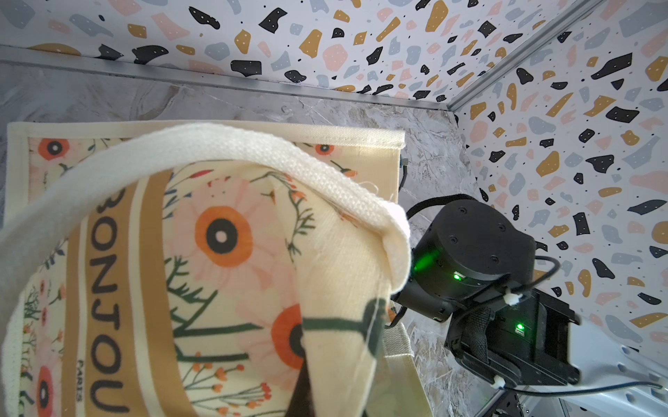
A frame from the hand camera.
[INFO] point (520, 248) depth (from camera) (mm): 167
[INFO] est. distance point (520, 248) to point (588, 277) (mm): 708
[INFO] straight-line distance point (473, 222) to point (350, 41) (mm): 423
[INFO] closest between point (471, 62) and point (350, 41): point (350, 41)
[INFO] camera-to-point (579, 254) distance (mm): 616
[INFO] point (579, 254) distance from point (598, 141) (mm): 268
